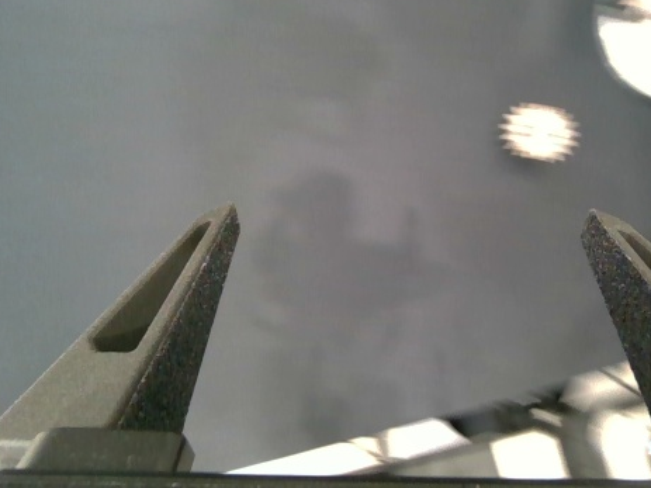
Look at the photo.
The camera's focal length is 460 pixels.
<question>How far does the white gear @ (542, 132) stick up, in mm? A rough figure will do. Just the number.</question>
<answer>25</answer>
